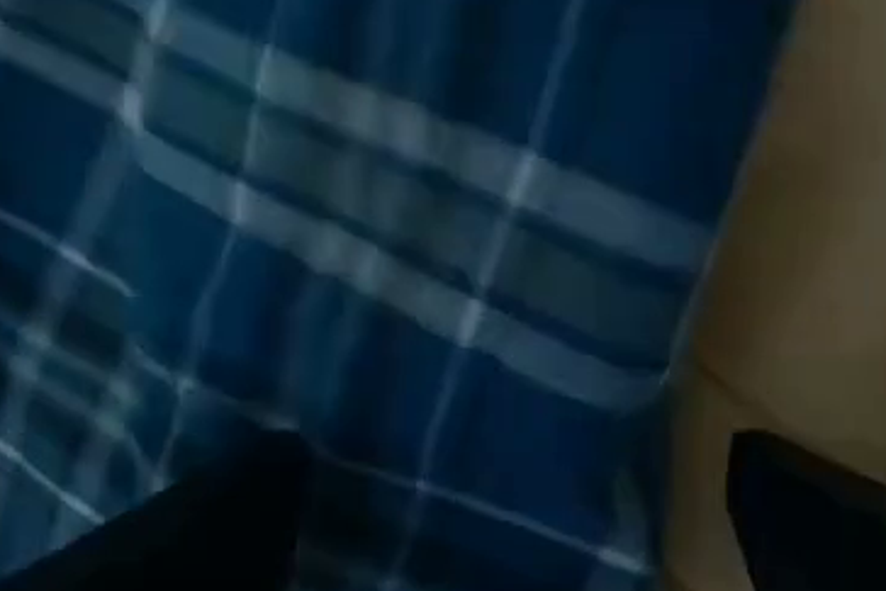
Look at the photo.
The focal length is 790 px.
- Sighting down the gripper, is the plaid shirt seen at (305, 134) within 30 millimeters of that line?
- No.
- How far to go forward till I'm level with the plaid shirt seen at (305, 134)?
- 19 millimeters.
